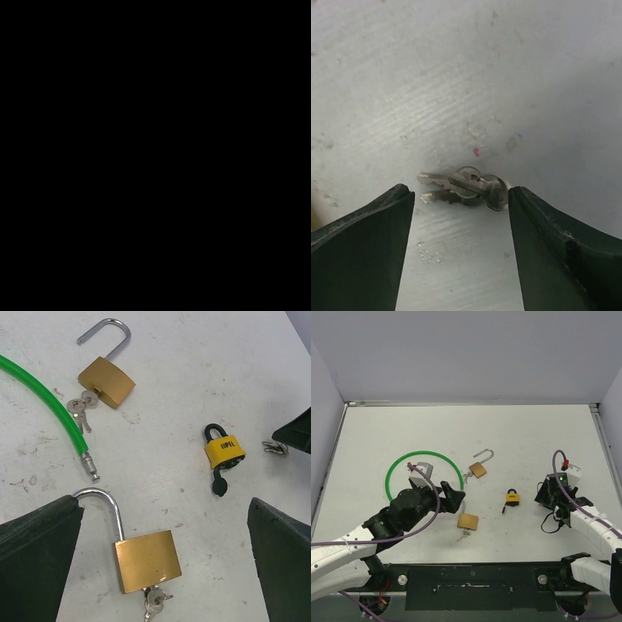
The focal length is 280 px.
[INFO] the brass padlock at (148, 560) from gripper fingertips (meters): 0.157
